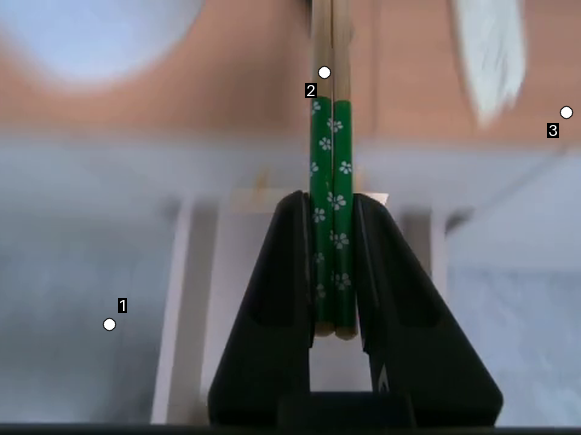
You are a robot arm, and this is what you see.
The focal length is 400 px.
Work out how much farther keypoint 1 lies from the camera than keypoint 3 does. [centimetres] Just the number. 73.4
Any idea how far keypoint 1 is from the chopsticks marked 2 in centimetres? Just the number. 103.2
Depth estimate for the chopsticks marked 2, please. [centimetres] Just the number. 14.3
